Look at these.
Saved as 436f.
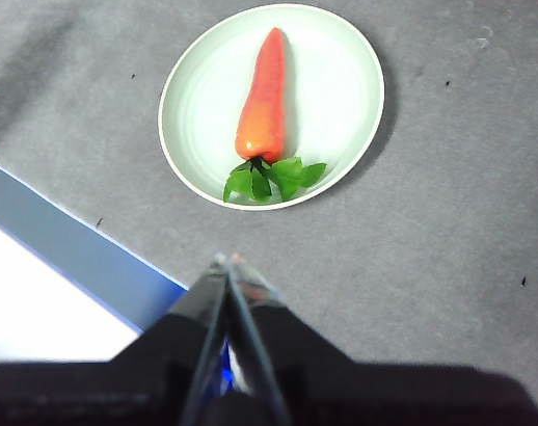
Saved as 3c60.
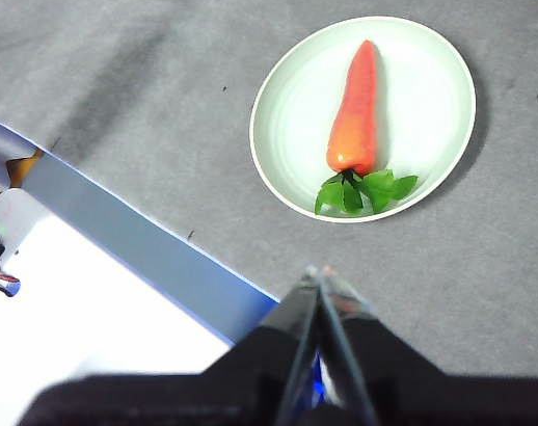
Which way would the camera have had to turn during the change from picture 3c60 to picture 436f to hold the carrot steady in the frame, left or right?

left

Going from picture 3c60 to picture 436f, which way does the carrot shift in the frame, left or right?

left

